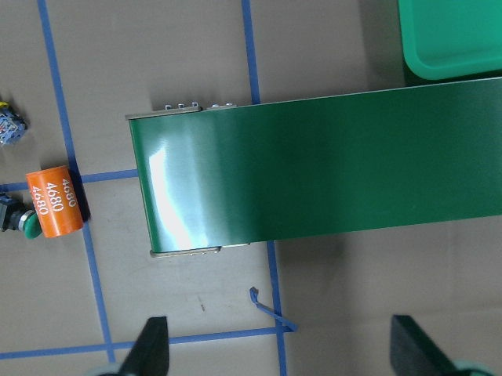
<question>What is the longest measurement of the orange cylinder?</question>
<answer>80 millimetres</answer>
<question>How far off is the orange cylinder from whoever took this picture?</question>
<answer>423 millimetres</answer>
